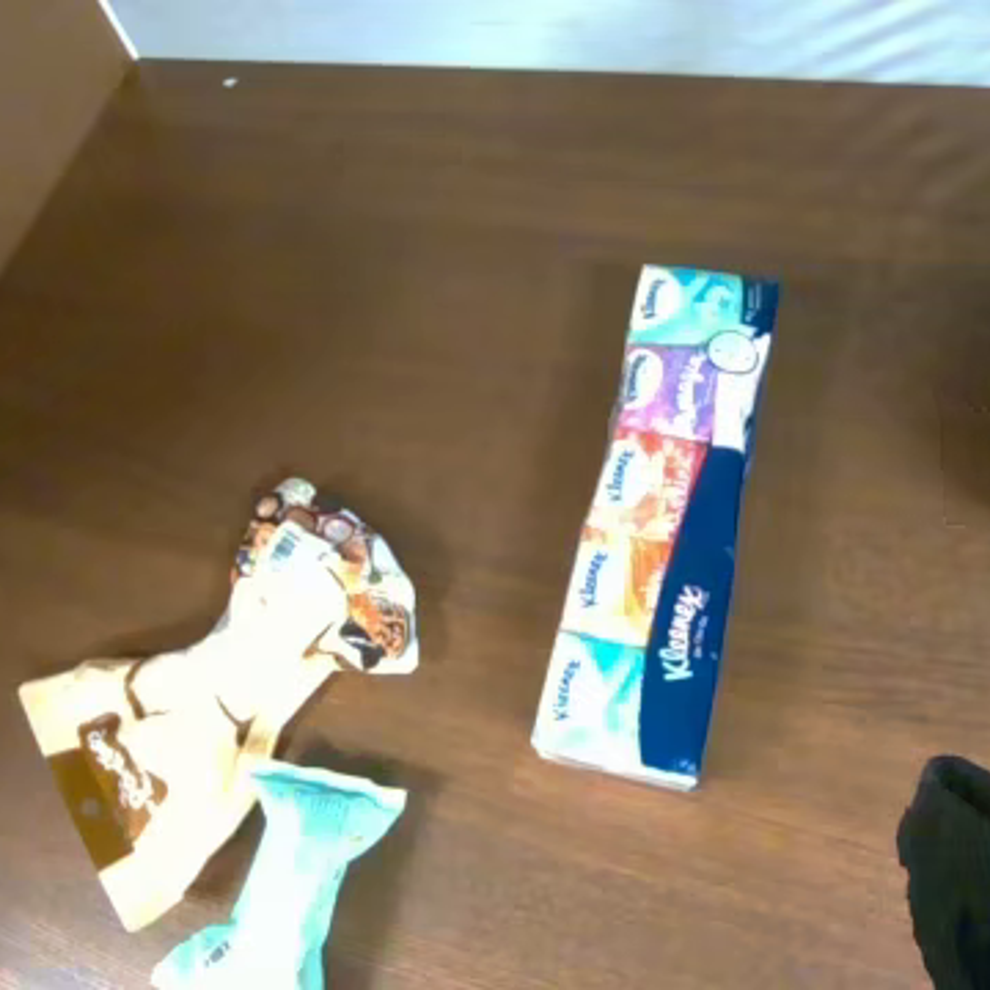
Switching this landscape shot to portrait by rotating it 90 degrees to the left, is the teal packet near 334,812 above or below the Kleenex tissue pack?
Below.

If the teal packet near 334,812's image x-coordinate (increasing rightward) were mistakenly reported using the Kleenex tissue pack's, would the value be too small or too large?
Too large.

